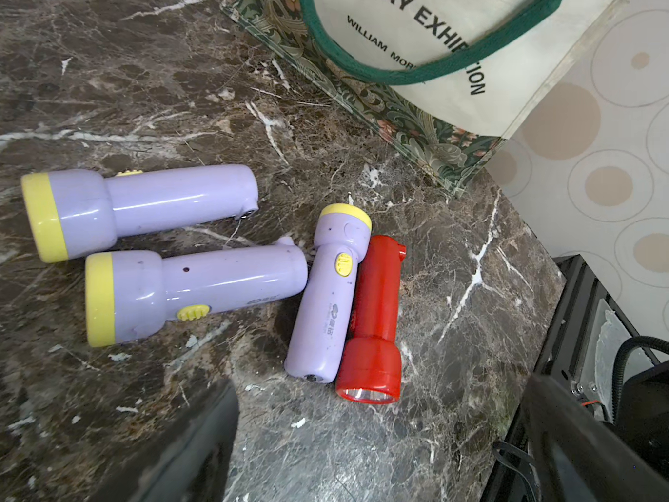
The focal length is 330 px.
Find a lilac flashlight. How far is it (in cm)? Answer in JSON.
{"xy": [344, 226], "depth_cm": 25.5}
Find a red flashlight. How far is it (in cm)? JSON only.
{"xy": [370, 371], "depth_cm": 21.8}
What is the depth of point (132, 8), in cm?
29.3
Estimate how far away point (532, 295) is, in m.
0.419
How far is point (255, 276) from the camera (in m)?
0.211
